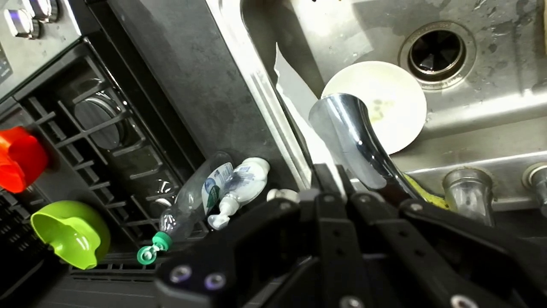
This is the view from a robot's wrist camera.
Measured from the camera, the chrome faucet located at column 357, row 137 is 12 inches away.
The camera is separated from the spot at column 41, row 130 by 27 inches.
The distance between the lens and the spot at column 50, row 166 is 30 inches.
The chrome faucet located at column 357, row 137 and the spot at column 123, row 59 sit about 18 inches from each other.
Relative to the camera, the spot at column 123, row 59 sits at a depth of 22 inches.
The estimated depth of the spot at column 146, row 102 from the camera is 23 inches.
